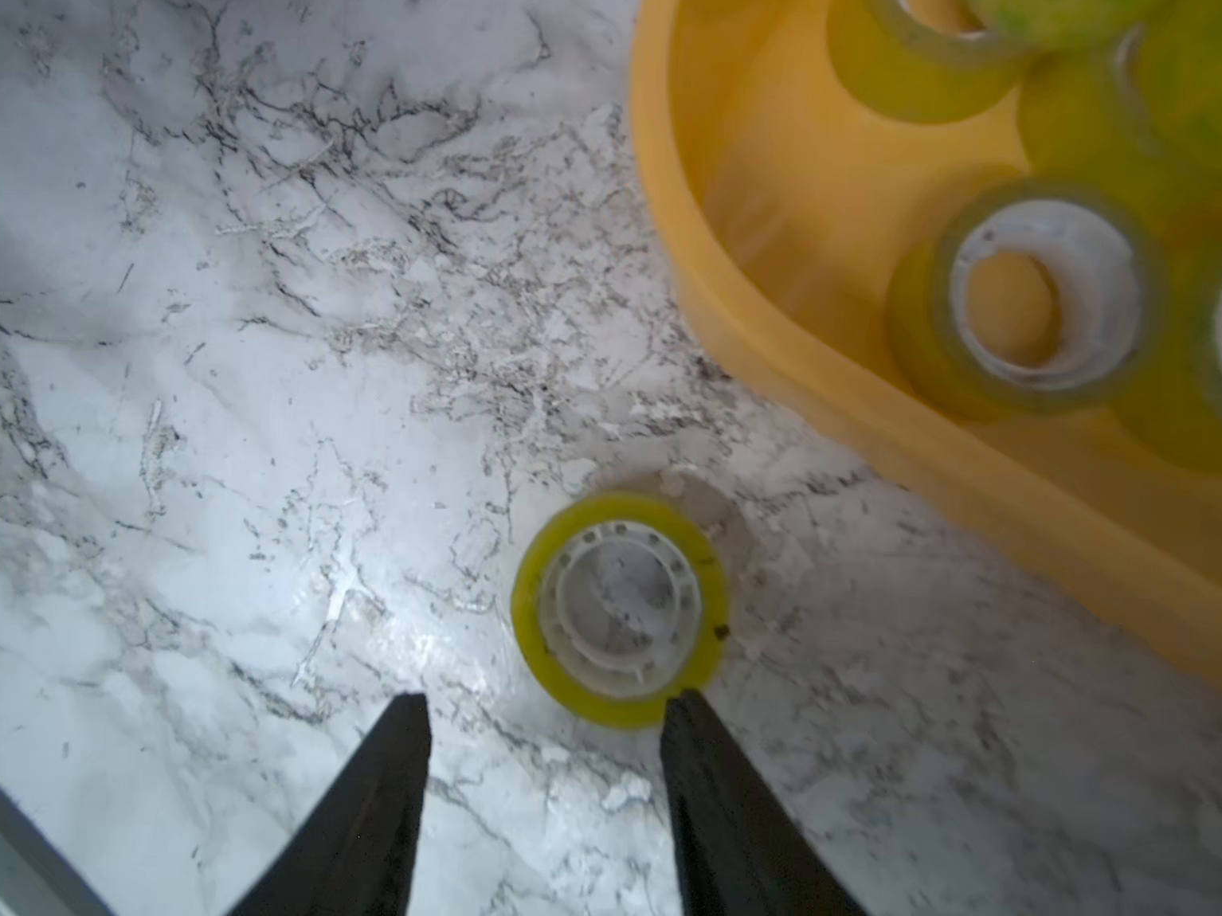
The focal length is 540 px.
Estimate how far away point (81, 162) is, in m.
0.177
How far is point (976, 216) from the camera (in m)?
0.115
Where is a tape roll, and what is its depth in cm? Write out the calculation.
Pixel: (620, 602)
Edge pixels: (537, 678), (704, 537)
Span in the image = sqrt((704 - 537)**2 + (678 - 537)**2) = 219 px
Real span ~ 5.0 cm
Distance = focal length * real span / span in the image = 540 * 5.0 / 219 = 12.3 cm
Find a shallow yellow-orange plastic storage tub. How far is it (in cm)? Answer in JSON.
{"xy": [796, 190], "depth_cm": 13.7}
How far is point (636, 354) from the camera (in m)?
0.143
